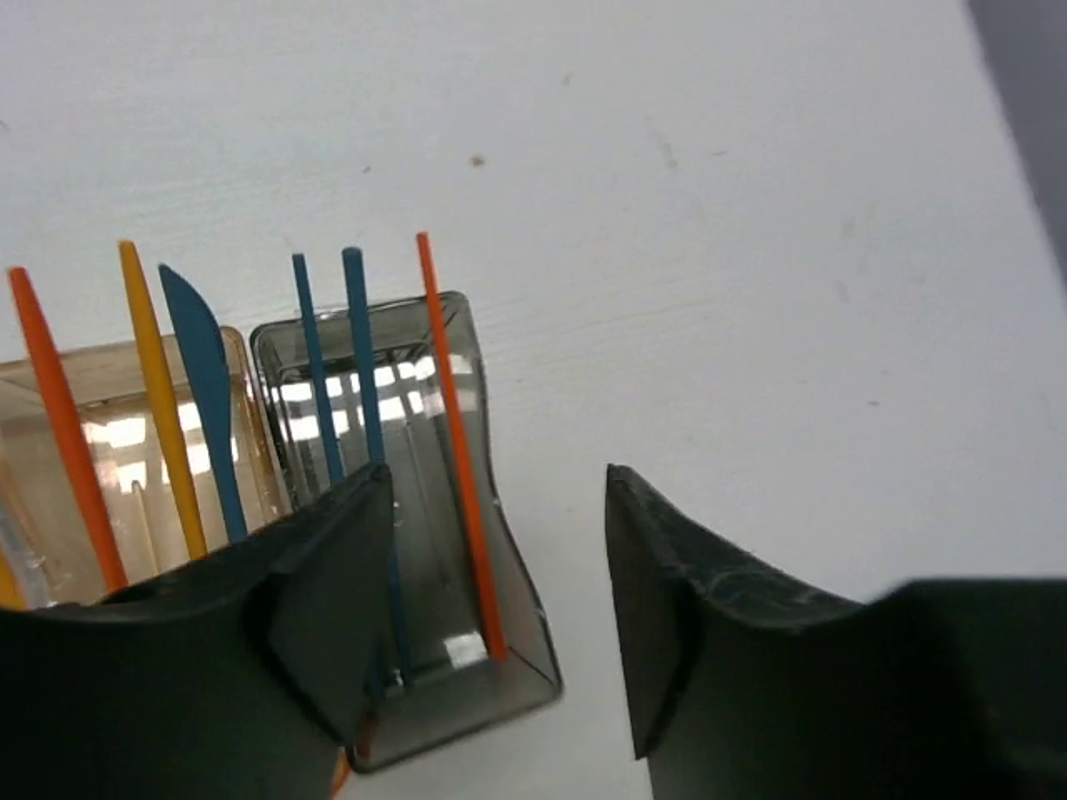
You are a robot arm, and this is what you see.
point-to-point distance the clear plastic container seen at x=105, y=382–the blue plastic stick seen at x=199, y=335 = 3.4 cm
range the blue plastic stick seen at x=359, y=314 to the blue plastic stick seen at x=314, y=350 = 2.2 cm
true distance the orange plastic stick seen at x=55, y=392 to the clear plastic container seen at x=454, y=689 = 17.8 cm
